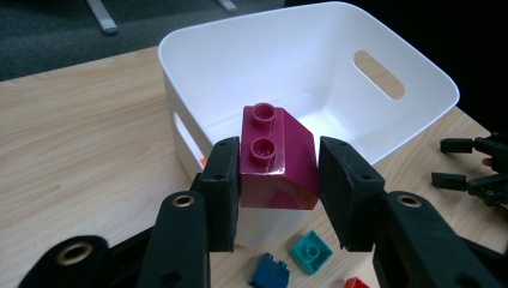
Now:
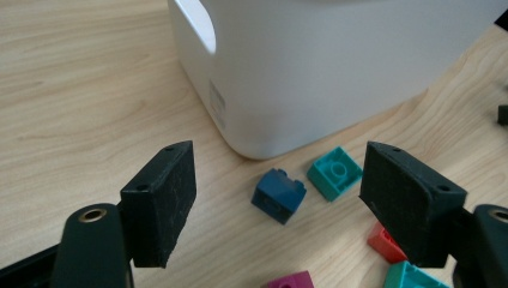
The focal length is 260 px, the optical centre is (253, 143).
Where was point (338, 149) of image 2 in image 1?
[311, 232]
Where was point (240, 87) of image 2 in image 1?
[240, 220]
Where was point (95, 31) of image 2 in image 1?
[98, 126]
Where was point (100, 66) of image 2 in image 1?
[108, 163]
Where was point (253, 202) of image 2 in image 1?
[250, 283]
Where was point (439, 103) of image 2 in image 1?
[388, 170]
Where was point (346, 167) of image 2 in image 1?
[318, 248]
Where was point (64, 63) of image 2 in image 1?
[75, 163]
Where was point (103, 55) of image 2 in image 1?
[109, 152]
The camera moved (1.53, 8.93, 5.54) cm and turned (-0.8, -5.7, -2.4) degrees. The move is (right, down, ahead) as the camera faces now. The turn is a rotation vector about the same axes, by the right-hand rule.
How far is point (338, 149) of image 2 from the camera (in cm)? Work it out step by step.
Same point in image 1: (311, 232)
Lens distortion: small
Without the rotation = (311, 232) rotated by (0.8, 5.7, 2.4) degrees = (335, 233)
Shift in y = 233 - 149 = 84 px
Pixels from centre = 233 - 143 = 90 px
Depth = (focal length * move down - pixels from centre * move ahead) / shift = (260 * 8.93 - 90 * 5.54) / 84 = (2321.8 - 498.6) / 84 = 1823.2 / 84 = 21.7 cm
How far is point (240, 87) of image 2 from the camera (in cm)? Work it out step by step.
Same point in image 1: (240, 220)
Lens distortion: small
Without the rotation = (240, 220) rotated by (0.8, 5.7, 2.4) degrees = (263, 216)
Shift in y = 216 - 87 = 129 px
Pixels from centre = 216 - 143 = 73 px
Depth = (focal length * move down - pixels from centre * move ahead) / shift = (260 * 8.93 - 73 * 5.54) / 129 = (2321.8 - 404.42) / 129 = 1917.38 / 129 = 14.9 cm
